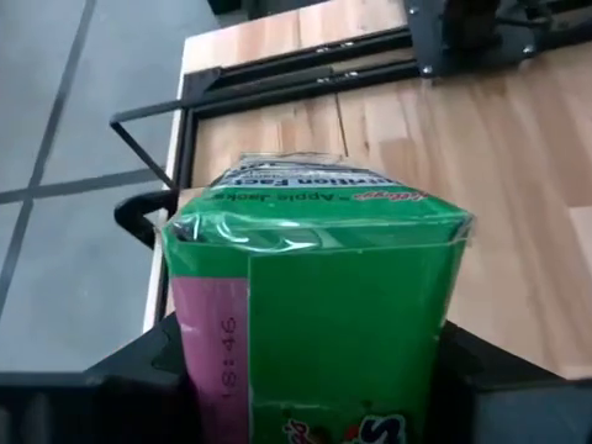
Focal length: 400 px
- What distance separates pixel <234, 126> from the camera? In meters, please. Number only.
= 0.56
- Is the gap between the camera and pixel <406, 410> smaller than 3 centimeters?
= No.
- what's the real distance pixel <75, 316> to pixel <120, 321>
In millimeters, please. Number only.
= 213
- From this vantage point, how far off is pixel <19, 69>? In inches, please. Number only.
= 94
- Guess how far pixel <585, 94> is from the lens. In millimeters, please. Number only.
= 461
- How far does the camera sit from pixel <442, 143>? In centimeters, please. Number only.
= 47
